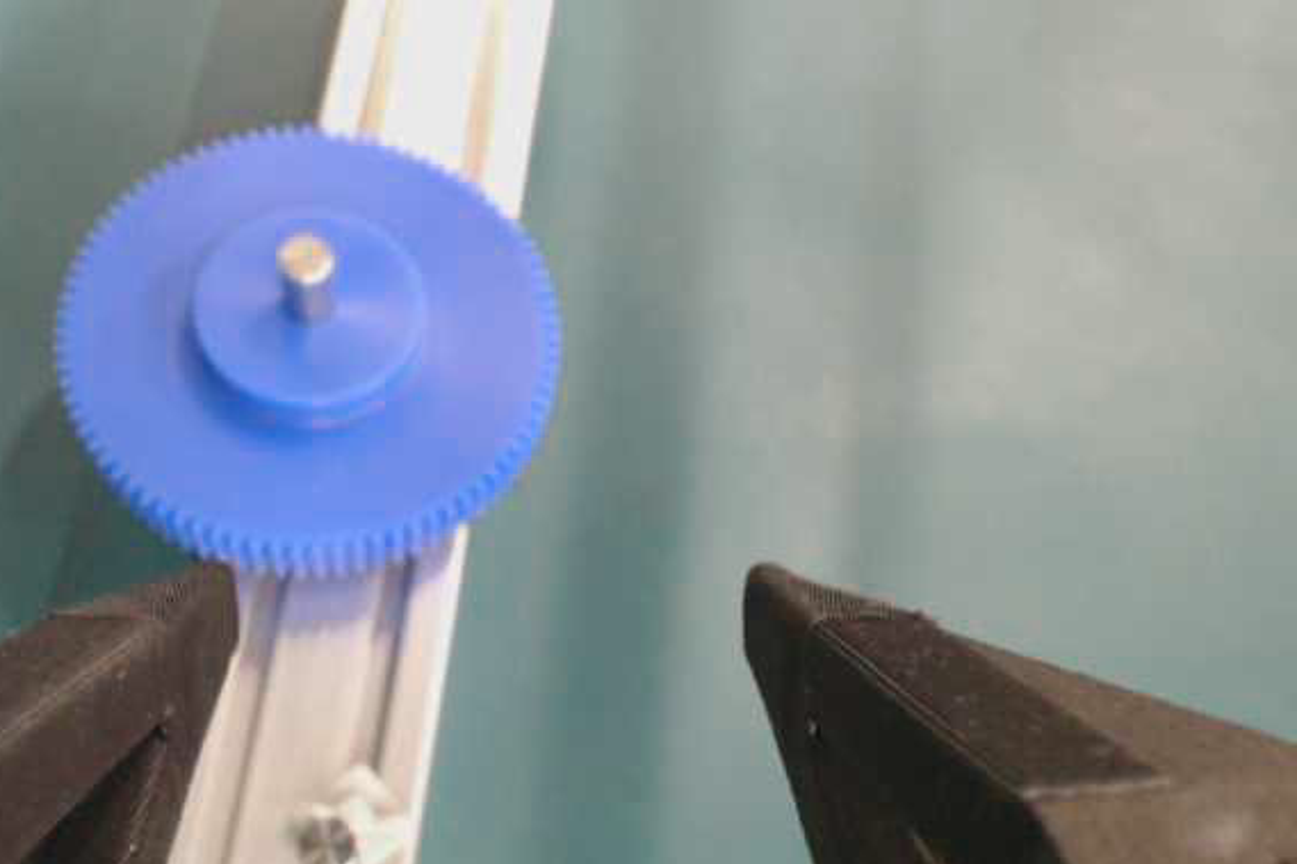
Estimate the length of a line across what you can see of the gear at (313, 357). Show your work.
Physical span: about 12.0 cm
Endpoints: (68, 276), (540, 433)
Span in pixels = sqrt((540 - 68)^2 + (433 - 276)^2) = 497 px
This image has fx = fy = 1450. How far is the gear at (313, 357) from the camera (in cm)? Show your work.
Distance from the camera = focal length * physical span / span in pixels = 1450 * 12.0 / 497 = 35.0 cm
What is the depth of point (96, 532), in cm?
37.6
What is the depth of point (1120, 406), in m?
0.43
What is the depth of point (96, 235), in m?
0.36
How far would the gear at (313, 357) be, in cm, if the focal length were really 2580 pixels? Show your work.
Distance from the camera = focal length * physical span / span in pixels = 2580 * 12.0 / 497 = 62.3 cm
